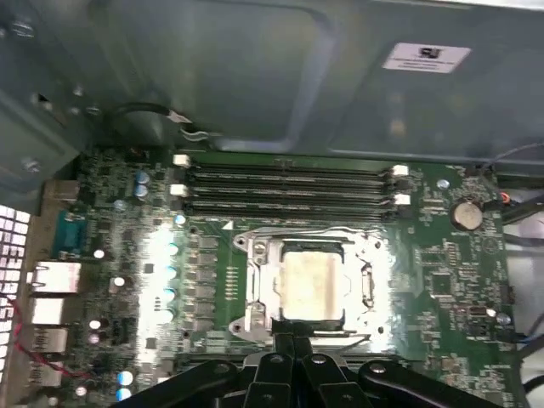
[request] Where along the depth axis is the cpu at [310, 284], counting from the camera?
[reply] 22.0 centimetres
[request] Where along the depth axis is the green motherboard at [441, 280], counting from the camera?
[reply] 23.5 centimetres
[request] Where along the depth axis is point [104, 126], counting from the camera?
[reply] 19.1 centimetres
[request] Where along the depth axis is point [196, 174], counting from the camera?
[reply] 23.3 centimetres
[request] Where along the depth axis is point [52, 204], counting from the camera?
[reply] 20.5 centimetres
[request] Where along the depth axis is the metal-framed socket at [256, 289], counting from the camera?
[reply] 22.0 centimetres
